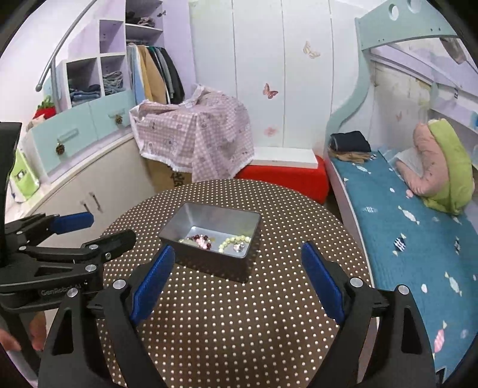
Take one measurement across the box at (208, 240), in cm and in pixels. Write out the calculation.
True size ≈ 11.4 cm
Opposite edges: (201, 271), (217, 206)
Size in the image = √((217 - 201)² + (271 - 206)²) = 67 px
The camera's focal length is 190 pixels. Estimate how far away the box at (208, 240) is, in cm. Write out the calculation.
Depth = focal length · true size / size in the image = 190 · 11.4 / 67 = 32.3 cm
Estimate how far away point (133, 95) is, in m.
0.960
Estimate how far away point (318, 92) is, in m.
1.212
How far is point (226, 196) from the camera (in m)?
0.459
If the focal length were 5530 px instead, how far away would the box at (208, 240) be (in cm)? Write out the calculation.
Depth = focal length · true size / size in the image = 5530 · 11.4 / 67 = 940.9 cm
